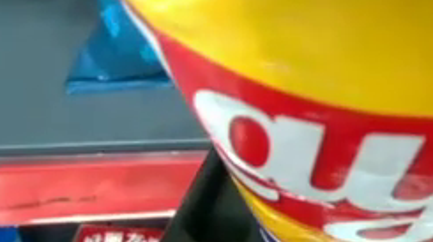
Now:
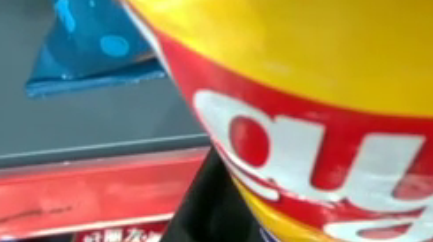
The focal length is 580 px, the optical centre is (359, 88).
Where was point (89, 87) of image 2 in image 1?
[122, 88]
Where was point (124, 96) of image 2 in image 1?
[153, 99]
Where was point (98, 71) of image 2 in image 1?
[132, 74]
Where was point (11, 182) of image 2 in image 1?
[45, 170]
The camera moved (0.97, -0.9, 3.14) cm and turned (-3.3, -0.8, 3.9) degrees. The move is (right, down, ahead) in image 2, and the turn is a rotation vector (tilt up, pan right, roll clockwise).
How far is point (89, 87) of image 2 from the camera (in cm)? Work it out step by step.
In image 1: (122, 88)
Lens distortion: small
Without the rotation = (122, 88) rotated by (3.3, 0.8, -3.9) degrees = (131, 70)
Parallax in x = 131 − 89 = 42 px
Pixels from centre = 131 − 359 = -228 px
Depth = (focal length × move right − pixels from centre × move ahead) / parallax = (580 × 0.97 − (-228) × 3.14) / 42 = (562.6 − (-715.92)) / 42 = 1278.52 / 42 = 30.4 cm
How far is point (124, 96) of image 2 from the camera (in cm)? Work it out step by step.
In image 1: (153, 99)
Lens distortion: small
Without the rotation = (153, 99) rotated by (3.3, 0.8, -3.9) degrees = (162, 79)
Parallax in x = 162 − 124 = 38 px
Pixels from centre = 162 − 359 = -197 px
Depth = (focal length × move right − pixels from centre × move ahead) / parallax = (580 × 0.97 − (-197) × 3.14) / 38 = (562.6 − (-618.58)) / 38 = 1181.18 / 38 = 31.1 cm
